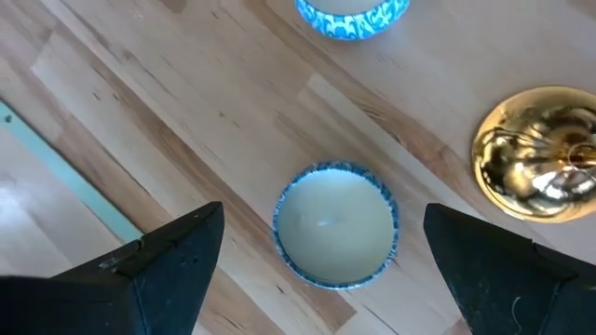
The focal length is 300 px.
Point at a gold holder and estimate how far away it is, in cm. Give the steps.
Location: (535, 140)
Edge pixels: (534, 88), (534, 221)
Apparent span = 221 - 88 = 133 px
Physical span ≈ 6.4 cm
Depth = focal length · physical span / apparent span = 300 · 6.4 / 133 = 14.4 cm
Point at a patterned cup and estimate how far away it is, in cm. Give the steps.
Location: (336, 222)
Edge pixels: (335, 161), (335, 288)
Apparent span = 288 - 161 = 127 px
Physical span ≈ 6.1 cm
Depth = focal length · physical span / apparent span = 300 · 6.1 / 127 = 14.4 cm
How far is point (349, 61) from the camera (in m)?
0.167
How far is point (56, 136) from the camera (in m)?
0.219
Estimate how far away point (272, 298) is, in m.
0.187
